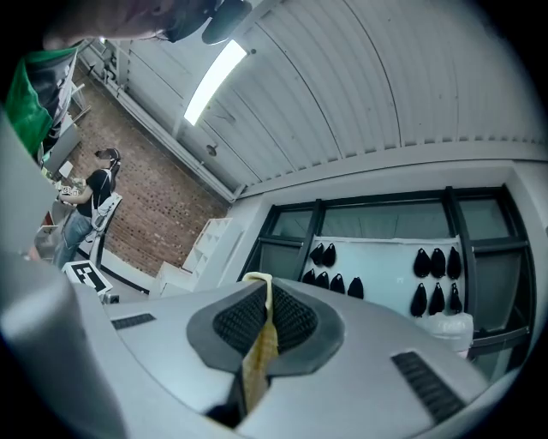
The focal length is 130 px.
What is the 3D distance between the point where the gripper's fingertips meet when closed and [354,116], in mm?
1662

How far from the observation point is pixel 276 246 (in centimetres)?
199.7

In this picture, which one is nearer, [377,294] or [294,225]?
[377,294]

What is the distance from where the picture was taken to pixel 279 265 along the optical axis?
6.061ft

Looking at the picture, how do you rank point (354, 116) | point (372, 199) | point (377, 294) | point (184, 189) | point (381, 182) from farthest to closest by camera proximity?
point (184, 189) → point (372, 199) → point (381, 182) → point (354, 116) → point (377, 294)

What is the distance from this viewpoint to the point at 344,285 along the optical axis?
3.588 ft

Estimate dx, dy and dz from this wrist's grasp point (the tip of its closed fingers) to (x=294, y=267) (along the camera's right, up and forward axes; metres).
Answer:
(0.328, -0.644, 1.566)

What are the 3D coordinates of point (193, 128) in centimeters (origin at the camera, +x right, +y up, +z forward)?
(-140.4, 159.0, 188.3)

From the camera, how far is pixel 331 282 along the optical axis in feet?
3.767

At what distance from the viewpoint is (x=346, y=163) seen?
56.71 inches

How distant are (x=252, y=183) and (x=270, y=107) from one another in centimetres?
158.6

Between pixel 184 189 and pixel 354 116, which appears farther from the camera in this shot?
pixel 184 189

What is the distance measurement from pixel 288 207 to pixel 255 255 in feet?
3.385

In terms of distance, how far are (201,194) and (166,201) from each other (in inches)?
29.61

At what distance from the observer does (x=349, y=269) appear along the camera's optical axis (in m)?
1.160

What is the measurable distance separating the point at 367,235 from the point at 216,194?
298.2 centimetres

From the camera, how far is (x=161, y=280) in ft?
4.445

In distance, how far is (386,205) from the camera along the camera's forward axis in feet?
4.260

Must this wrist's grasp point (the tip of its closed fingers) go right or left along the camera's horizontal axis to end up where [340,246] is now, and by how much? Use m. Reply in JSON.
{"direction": "right", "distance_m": 0.816}

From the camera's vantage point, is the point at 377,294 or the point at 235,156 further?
the point at 235,156

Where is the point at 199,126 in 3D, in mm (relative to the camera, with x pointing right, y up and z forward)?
(-1219, 1545, 1820)

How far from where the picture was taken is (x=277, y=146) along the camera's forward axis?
173.2cm

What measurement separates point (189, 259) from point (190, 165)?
1.871m

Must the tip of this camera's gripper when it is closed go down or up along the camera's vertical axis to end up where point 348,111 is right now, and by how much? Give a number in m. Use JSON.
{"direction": "up", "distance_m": 1.126}

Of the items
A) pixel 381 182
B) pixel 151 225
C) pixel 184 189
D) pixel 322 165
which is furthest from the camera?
pixel 184 189

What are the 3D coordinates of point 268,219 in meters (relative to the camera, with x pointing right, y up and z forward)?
(-0.038, -0.062, 2.408)

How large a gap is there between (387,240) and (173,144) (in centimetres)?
342.2
